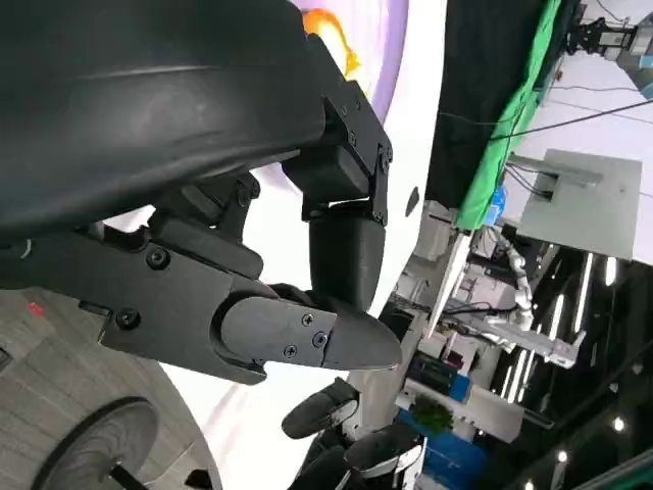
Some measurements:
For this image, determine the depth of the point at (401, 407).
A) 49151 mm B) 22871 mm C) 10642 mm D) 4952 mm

D

